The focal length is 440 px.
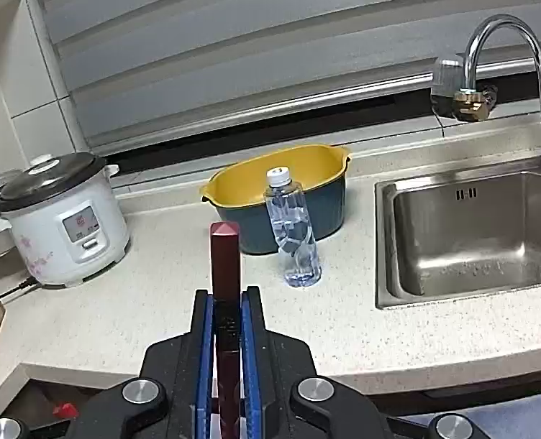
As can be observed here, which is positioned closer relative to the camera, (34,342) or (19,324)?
(34,342)

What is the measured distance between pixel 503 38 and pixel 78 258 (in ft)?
3.27

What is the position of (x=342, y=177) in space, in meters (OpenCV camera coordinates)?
(0.121, -0.070, 0.738)

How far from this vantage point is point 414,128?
96.0 centimetres

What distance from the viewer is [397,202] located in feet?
2.86

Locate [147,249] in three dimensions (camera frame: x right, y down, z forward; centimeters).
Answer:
(-26.0, 6.6, 92.0)

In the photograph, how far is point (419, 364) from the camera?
46.0cm

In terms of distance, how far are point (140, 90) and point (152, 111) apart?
2.34 inches

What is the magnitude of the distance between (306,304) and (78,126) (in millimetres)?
839

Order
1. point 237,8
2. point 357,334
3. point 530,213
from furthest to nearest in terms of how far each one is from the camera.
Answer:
point 237,8
point 530,213
point 357,334

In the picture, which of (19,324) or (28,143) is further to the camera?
(28,143)

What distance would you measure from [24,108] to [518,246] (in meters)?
1.29

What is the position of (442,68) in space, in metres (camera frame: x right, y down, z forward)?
(0.291, -0.246, 0.676)

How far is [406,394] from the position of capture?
0.48m

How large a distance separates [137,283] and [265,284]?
10.07 inches

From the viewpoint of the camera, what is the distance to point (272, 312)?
624mm

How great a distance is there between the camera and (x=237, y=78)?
3.208 ft

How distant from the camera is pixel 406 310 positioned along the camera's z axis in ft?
1.80

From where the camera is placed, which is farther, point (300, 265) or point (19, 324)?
point (19, 324)

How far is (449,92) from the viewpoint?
65.5cm

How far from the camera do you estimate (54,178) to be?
2.536 feet

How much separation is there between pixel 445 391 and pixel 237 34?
0.82m

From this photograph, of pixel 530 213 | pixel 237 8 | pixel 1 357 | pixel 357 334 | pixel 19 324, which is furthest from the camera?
pixel 237 8
